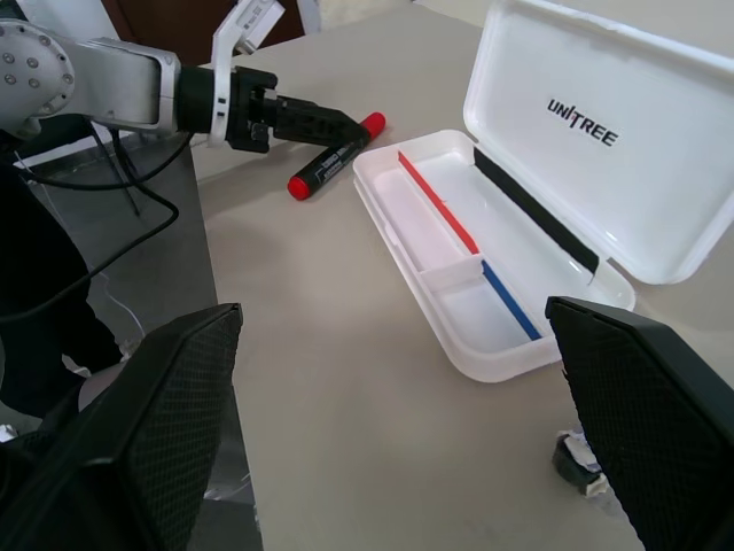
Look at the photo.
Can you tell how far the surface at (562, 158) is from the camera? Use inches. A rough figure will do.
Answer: The depth is 10 in.
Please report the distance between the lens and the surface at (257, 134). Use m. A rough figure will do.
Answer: 0.36 m from the camera.
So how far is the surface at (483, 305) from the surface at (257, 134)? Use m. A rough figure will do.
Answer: roughly 0.23 m
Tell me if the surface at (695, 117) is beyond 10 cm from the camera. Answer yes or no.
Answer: Yes
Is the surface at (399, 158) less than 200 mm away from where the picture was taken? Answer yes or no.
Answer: No
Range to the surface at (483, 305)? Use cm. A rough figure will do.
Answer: The surface at (483, 305) sits about 24 cm away.
